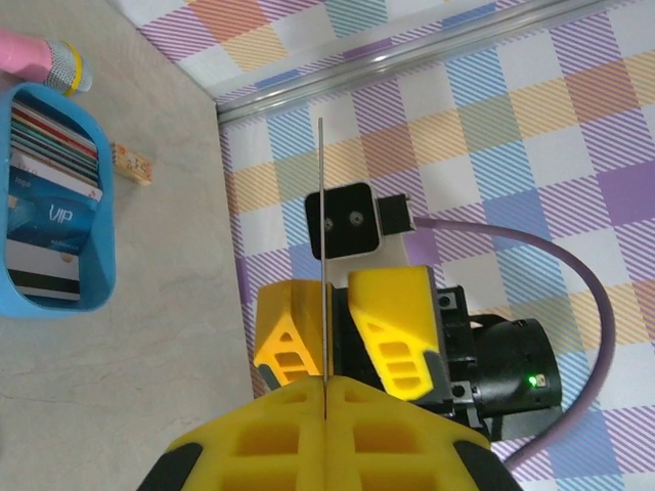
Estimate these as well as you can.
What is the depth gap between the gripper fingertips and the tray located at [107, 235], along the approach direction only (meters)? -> The tray located at [107, 235]: 0.267 m.
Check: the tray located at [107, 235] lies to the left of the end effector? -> Yep.
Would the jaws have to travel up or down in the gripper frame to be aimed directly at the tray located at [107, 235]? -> It's down.
